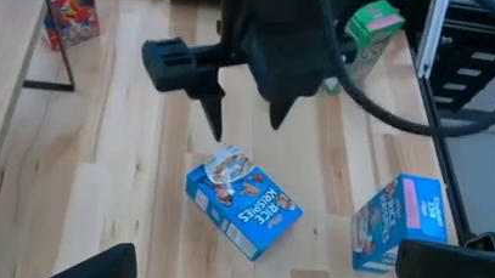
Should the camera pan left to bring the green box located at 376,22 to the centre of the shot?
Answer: no
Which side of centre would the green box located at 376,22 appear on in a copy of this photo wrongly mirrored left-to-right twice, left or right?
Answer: right
